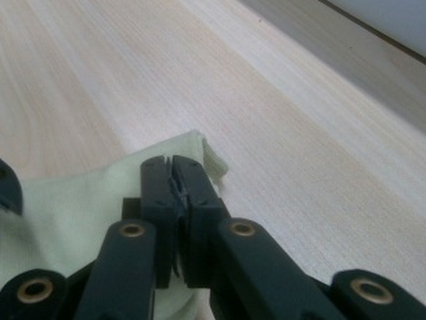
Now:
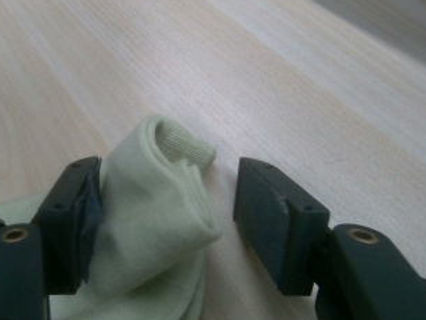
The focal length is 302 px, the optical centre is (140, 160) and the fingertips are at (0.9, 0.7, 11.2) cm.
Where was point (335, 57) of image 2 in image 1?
[324, 98]
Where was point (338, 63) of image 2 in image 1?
[326, 102]
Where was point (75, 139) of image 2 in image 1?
[93, 139]
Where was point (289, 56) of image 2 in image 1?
[287, 92]
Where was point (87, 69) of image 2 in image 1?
[110, 81]
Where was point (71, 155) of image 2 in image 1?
[88, 154]
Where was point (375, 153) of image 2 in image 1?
[352, 177]
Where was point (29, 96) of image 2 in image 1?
[53, 97]
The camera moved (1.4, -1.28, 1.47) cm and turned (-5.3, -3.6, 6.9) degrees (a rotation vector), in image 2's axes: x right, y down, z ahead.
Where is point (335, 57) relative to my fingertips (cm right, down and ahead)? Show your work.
Same point in image 1: (324, 98)
Lens distortion: small
Without the rotation = (324, 98) rotated by (5.3, 3.6, -6.9) degrees = (345, 40)
Parallax in y = 40 - 57 = -17 px
Pixels from centre = 40 - 160 = -120 px
Depth = (focal length * move down - pixels from centre * move ahead) / parallax = (302 * (-1.28) - (-120) * 1.47) / (-17) = (-386.56 - (-176.4)) / (-17) = -210.16 / (-17) = 12.4 cm
Right of the camera = (x - centre x) * depth / focal length = (335 - 140) * 12.4 / 302 = 8.0 cm
Down from the camera = (y - centre y) * depth / focal length = (57 - 160) * 12.4 / 302 = -4.2 cm
Offset = (right, down, depth) - fingertips = (8.0, -4.2, 12.4) - (0.9, 0.7, 11.2) = (7.1, -4.9, 1.2) cm
Between the fingers? no
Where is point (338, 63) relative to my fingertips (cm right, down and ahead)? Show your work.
Same point in image 1: (326, 102)
Lens distortion: small
Without the rotation = (326, 102) rotated by (5.3, 3.6, -6.9) degrees = (348, 44)
Parallax in y = 44 - 63 = -19 px
Pixels from centre = 44 - 160 = -116 px
Depth = (focal length * move down - pixels from centre * move ahead) / parallax = (302 * (-1.28) - (-116) * 1.47) / (-19) = (-386.56 - (-170.52)) / (-19) = -216.04 / (-19) = 11.4 cm
Right of the camera = (x - centre x) * depth / focal length = (338 - 140) * 11.4 / 302 = 7.5 cm
Down from the camera = (y - centre y) * depth / focal length = (63 - 160) * 11.4 / 302 = -3.7 cm
Offset = (right, down, depth) - fingertips = (7.5, -3.7, 11.4) - (0.9, 0.7, 11.2) = (6.6, -4.4, 0.2) cm
Between the fingers? no
